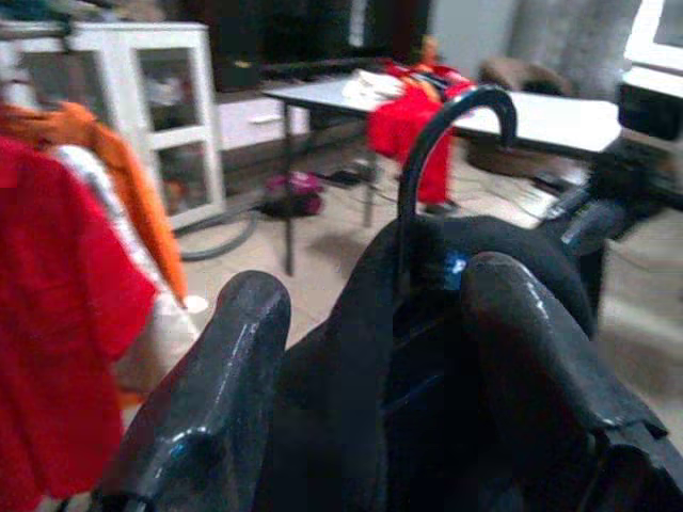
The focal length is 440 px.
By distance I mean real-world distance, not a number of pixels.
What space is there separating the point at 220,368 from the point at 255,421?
0.011 m

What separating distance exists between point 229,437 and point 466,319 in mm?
55

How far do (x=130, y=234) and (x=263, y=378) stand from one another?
24.45 inches

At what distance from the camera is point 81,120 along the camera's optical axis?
641 millimetres

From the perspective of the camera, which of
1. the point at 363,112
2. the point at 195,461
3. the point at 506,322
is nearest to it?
the point at 195,461

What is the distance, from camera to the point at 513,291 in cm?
8.3

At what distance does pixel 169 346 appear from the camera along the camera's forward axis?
0.685 m

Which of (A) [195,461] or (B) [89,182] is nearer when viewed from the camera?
(A) [195,461]

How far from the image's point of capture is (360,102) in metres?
1.147

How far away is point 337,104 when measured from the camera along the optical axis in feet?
3.726

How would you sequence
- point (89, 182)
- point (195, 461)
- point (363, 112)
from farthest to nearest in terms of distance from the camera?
point (363, 112) > point (89, 182) > point (195, 461)

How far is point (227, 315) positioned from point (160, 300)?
634mm

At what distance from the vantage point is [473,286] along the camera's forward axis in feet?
0.304

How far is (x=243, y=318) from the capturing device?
0.079 m

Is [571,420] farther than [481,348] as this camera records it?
No

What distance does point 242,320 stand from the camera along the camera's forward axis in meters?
0.078

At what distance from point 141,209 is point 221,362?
678mm

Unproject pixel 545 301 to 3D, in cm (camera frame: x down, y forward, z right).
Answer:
(0.8, 7.7, 3.6)

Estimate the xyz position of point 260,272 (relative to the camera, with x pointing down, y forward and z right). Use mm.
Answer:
(4, 99, -19)

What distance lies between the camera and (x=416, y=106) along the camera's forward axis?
1069 millimetres

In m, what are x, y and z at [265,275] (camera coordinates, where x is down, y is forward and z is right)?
(0.005, 0.097, -0.018)

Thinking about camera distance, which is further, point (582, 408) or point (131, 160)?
point (131, 160)

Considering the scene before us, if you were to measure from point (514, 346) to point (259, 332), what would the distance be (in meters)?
0.045
